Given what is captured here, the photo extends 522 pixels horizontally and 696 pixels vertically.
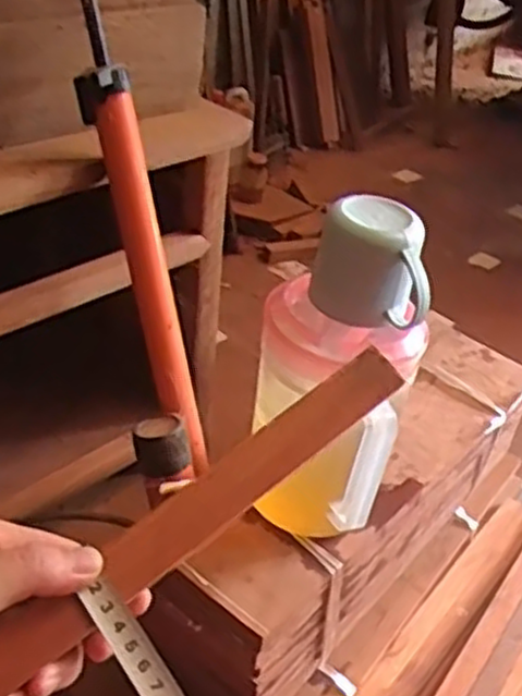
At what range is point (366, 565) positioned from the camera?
793 mm

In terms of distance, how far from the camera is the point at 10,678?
0.35 meters

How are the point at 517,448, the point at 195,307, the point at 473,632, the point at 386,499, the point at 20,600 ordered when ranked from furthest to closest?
the point at 517,448 → the point at 195,307 → the point at 473,632 → the point at 386,499 → the point at 20,600

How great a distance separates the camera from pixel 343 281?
622mm

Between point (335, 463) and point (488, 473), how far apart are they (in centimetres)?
41.8

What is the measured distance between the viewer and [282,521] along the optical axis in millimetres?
744

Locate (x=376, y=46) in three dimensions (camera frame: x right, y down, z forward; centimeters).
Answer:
(34.1, -88.9, 242.2)

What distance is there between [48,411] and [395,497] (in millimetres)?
415

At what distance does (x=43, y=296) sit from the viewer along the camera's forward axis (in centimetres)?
83.6

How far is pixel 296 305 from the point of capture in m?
0.68

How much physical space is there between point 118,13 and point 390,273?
37.6 centimetres

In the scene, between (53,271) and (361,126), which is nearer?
(53,271)

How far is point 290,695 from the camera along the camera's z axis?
30.47 inches

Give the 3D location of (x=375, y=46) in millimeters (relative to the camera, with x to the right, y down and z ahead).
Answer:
(336, -883, 2408)

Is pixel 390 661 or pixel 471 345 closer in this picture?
pixel 390 661

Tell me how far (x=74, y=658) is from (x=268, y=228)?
1.43 m

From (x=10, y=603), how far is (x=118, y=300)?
59.3 centimetres

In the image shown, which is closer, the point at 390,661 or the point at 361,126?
the point at 390,661

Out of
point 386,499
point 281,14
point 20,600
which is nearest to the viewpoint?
point 20,600

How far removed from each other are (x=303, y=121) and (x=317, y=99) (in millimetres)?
66

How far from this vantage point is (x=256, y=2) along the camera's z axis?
74.67 inches

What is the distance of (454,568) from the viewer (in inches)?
39.03

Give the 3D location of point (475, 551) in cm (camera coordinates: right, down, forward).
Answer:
(27.0, 25.6, 101.9)
